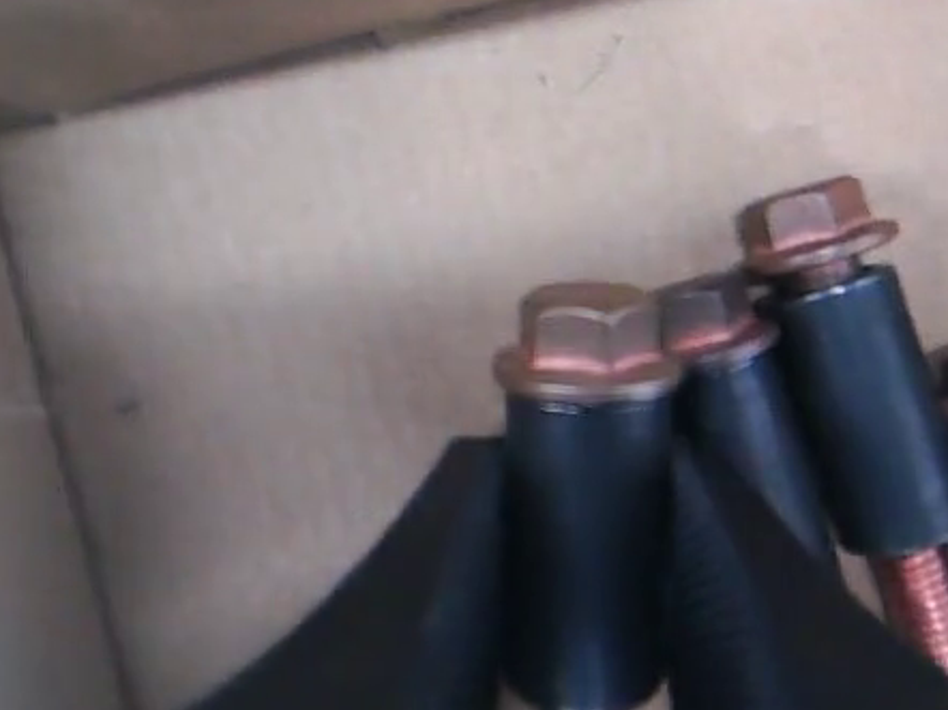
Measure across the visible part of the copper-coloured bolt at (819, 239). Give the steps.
Physical size ≈ 1.2 cm
Edges: (805, 188), (832, 283)
Apparent size = √((832 - 805)² + (283 - 188)²) = 99 px
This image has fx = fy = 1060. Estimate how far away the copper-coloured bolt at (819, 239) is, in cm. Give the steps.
Distance = focal length · physical size / apparent size = 1060 · 1.2 / 99 = 12.8 cm
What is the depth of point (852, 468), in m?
0.12
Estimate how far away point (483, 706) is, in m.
0.10
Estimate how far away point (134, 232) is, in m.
0.13
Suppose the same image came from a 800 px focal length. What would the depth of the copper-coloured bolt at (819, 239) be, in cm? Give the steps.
Distance = focal length · physical size / apparent size = 800 · 1.2 / 99 = 9.7 cm
